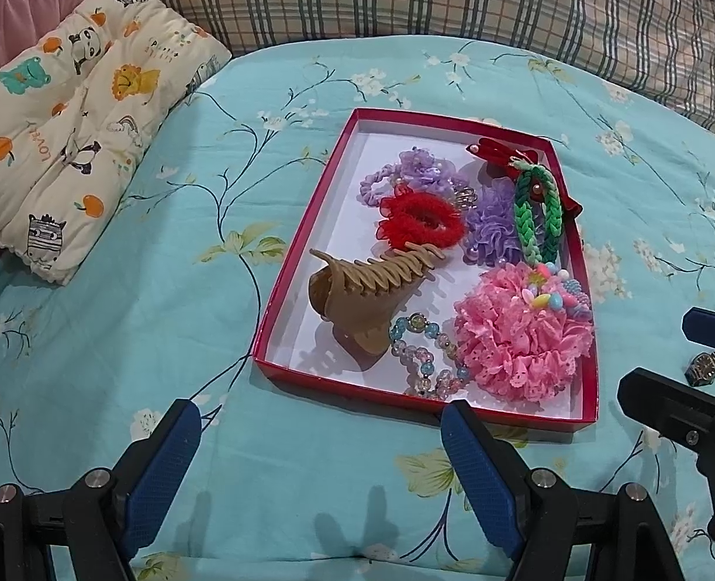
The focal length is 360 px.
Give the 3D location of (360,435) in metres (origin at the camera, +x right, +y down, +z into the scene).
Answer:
(0.003, 0.081, 0.192)

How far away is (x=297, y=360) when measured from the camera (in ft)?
0.735

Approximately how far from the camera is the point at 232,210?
298mm

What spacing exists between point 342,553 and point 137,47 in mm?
577

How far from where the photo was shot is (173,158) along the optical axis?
346 millimetres

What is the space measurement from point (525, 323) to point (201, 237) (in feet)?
0.829

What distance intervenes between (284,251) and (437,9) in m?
0.427

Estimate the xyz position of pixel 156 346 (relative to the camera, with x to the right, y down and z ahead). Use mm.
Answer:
(-142, 39, 225)

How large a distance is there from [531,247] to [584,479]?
0.521 feet

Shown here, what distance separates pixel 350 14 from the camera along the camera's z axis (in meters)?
0.408

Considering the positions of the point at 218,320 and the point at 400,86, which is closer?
the point at 218,320

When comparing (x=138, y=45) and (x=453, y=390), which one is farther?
(x=138, y=45)

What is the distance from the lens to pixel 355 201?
30.2 cm

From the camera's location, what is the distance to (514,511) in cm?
6.6

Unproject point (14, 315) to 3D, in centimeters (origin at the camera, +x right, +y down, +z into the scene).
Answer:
(-34.2, 2.0, 24.0)

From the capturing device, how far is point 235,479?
0.580 feet

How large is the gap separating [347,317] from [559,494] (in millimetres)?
133

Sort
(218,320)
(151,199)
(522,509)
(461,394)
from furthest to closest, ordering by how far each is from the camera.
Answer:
(151,199), (218,320), (461,394), (522,509)

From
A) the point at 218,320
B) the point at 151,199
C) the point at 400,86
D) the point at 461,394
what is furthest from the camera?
the point at 400,86

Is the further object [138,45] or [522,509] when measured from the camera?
[138,45]

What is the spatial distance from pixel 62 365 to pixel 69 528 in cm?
24.4

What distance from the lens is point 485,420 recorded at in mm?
190

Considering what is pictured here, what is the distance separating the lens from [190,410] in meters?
0.098
